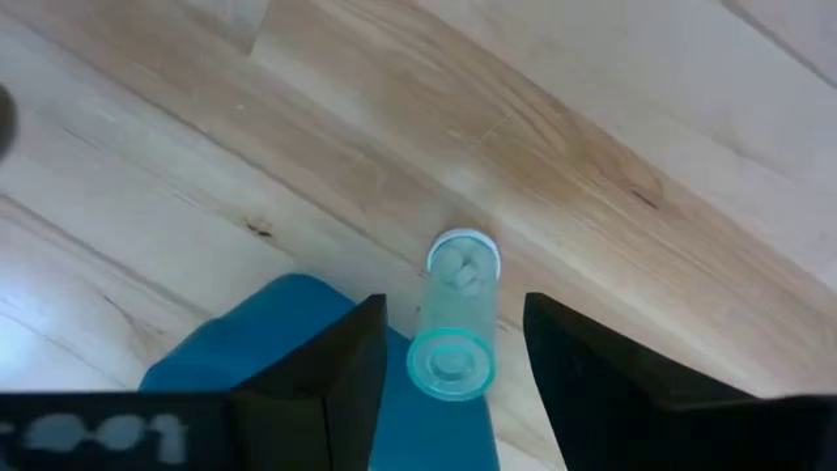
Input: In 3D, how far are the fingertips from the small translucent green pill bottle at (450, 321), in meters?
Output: 0.003 m.
